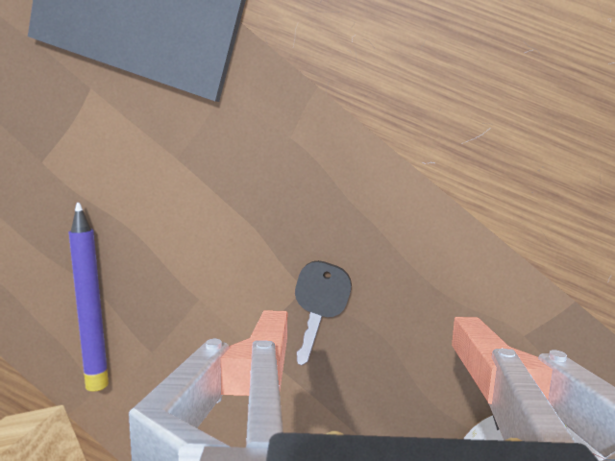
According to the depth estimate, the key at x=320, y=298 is 0.229 m from the camera.
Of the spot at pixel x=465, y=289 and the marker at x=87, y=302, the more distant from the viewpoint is the marker at x=87, y=302.
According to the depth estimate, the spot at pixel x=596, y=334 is 0.209 m from the camera.
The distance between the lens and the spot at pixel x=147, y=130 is 0.234 m.
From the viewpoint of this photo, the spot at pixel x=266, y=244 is 0.233 m away.
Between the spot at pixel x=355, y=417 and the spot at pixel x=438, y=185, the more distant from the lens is the spot at pixel x=355, y=417.
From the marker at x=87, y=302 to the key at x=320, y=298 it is 0.127 m.
